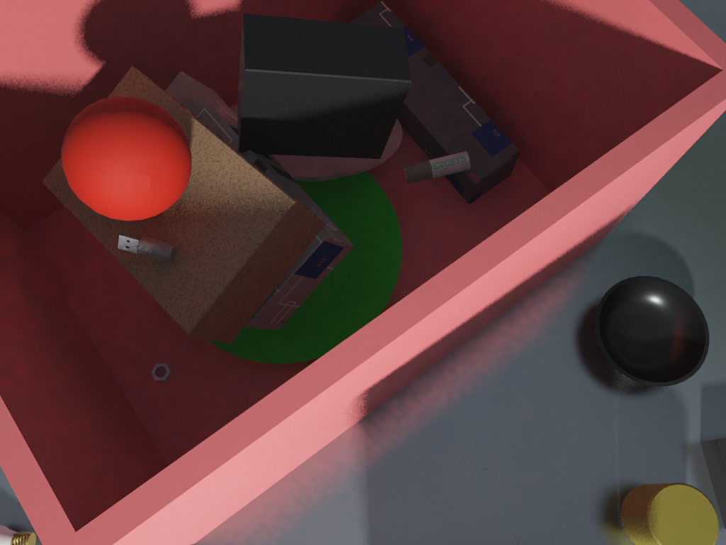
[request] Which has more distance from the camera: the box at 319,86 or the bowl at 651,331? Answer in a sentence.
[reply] Comparing how far the bowl at 651,331 and the box at 319,86 are from the camera, the farther is the bowl.
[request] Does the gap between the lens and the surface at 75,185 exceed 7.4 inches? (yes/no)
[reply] Yes
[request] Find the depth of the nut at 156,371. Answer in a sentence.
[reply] From the viewpoint of this photo, the nut at 156,371 is 19.6 inches away.
